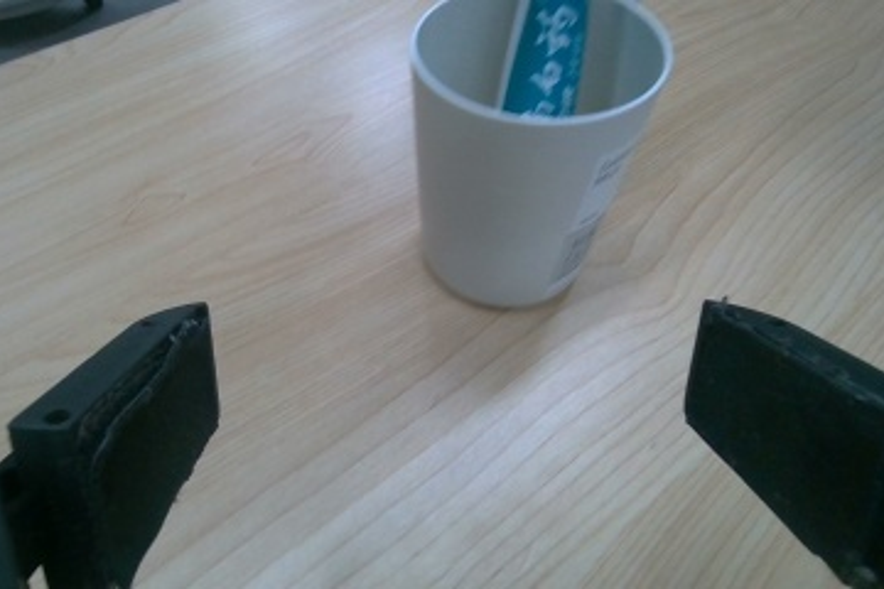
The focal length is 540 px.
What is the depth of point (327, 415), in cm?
19.7
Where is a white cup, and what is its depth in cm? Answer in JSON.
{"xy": [531, 158], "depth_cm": 14.7}
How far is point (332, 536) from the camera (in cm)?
17.3
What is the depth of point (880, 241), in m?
0.232
